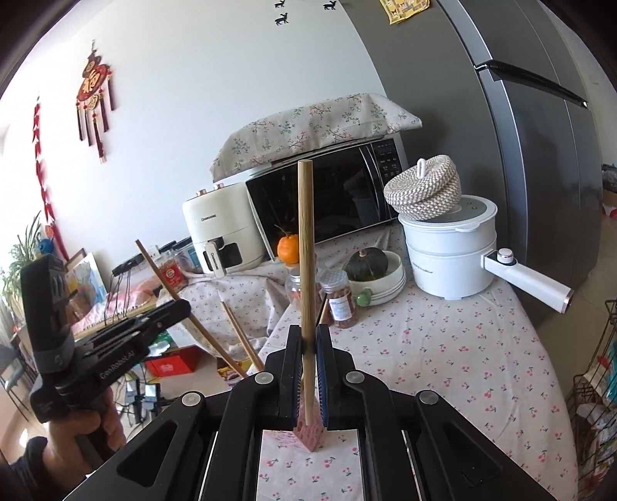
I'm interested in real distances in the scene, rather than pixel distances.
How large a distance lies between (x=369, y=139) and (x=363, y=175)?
10.9cm

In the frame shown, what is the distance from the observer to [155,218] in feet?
3.033

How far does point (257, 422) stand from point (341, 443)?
0.300 meters

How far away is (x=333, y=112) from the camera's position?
1.727 ft

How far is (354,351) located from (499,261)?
1.090 feet

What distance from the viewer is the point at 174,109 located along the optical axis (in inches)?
29.15

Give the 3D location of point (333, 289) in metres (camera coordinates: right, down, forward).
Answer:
(0.046, 0.037, 0.472)

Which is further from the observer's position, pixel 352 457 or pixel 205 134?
pixel 205 134

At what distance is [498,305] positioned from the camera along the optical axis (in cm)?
37.8

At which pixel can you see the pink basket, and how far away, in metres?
[309,434], 0.271 metres

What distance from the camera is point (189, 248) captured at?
808mm

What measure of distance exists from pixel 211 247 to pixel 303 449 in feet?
1.916

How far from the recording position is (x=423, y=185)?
14.61 inches

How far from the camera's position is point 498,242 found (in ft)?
1.653

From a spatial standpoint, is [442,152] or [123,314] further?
[123,314]

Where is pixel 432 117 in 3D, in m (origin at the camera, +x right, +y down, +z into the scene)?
(0.391, -0.491, 0.568)

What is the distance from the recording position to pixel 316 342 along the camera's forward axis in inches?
4.45

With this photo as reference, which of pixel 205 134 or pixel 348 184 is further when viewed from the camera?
pixel 205 134
